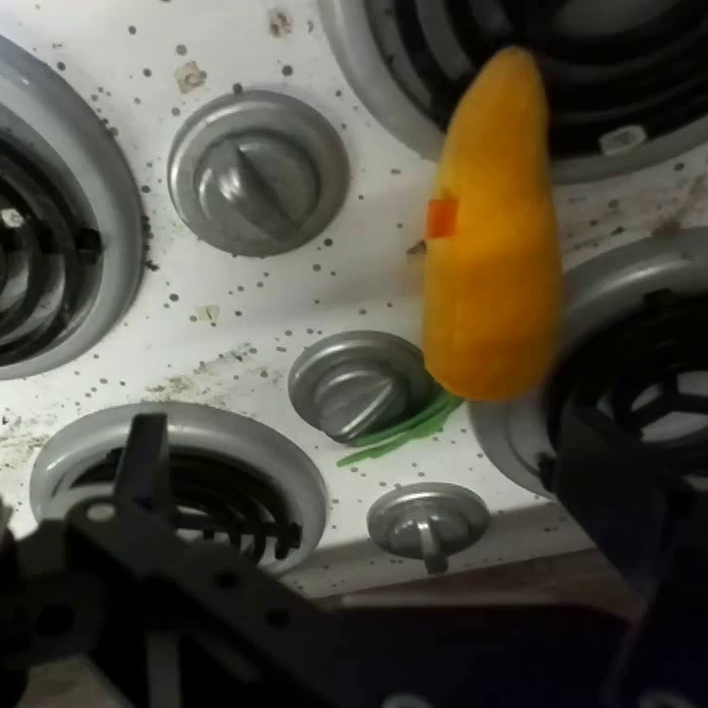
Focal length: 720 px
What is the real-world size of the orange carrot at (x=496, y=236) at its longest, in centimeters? Roughly 9.8 centimeters.
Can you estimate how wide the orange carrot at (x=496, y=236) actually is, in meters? 0.033 meters, roughly.
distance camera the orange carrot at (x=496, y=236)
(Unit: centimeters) That's 18.2 centimeters.
